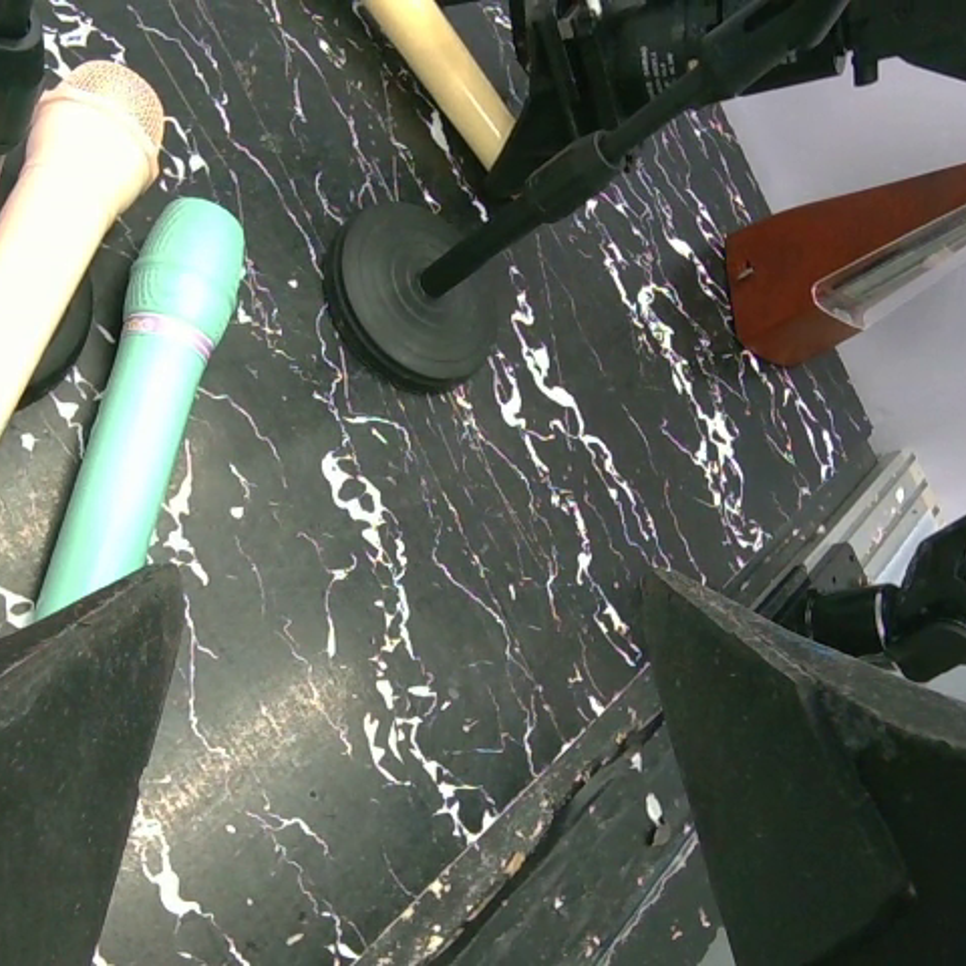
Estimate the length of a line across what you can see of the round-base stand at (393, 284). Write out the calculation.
Real size ≈ 10.6 cm
Endpoints: (334, 242), (490, 353)
Apparent size = √((490 − 334)² + (353 − 242)²) = 191 px
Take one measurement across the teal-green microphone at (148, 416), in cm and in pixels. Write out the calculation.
Real size ≈ 3.3 cm
Endpoints: (100, 402), (183, 426)
Apparent size = √((183 − 100)² + (426 − 402)²) = 86 px
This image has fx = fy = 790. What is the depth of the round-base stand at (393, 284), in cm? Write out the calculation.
Distance from the camera = focal length × real size ÷ apparent size = 790 × 10.6 ÷ 191 = 43.8 cm
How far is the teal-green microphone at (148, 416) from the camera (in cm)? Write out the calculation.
Distance from the camera = focal length × real size ÷ apparent size = 790 × 3.3 ÷ 86 = 30.3 cm
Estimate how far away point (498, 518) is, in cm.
44.6
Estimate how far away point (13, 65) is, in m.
0.195
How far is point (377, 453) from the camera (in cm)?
40.8
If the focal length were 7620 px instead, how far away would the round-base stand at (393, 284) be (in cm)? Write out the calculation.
Distance from the camera = focal length × real size ÷ apparent size = 7620 × 10.6 ÷ 191 = 422.9 cm
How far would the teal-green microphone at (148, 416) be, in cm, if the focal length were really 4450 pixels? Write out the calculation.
Distance from the camera = focal length × real size ÷ apparent size = 4450 × 3.3 ÷ 86 = 170.8 cm
